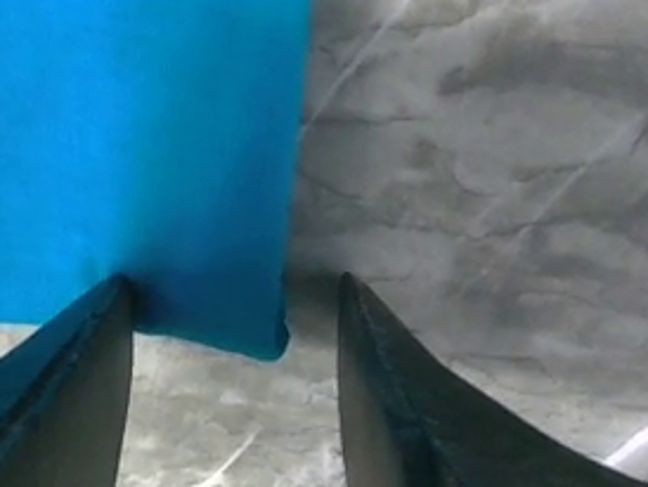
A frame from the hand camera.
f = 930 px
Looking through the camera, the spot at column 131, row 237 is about 138 millimeters away.
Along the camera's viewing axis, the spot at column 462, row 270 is 145 millimeters out.
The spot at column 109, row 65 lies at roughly 121 millimeters from the camera.
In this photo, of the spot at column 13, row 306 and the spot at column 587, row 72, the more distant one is the spot at column 13, row 306.
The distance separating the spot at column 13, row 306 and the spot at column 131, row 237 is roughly 27 millimeters.
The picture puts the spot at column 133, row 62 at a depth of 121 millimeters.
